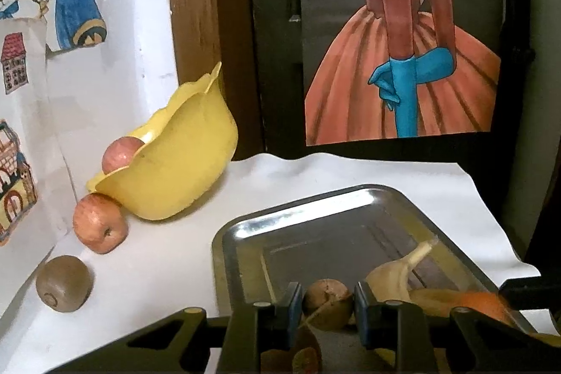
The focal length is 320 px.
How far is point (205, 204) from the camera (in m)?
0.383
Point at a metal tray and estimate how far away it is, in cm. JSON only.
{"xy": [337, 234], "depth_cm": 31.4}
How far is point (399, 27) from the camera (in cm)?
66.0
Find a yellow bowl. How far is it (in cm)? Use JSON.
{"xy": [191, 136], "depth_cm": 28.1}
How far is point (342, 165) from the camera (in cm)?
45.5
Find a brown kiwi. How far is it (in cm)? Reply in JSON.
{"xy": [63, 280], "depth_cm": 20.7}
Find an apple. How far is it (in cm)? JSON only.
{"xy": [101, 226], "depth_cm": 27.5}
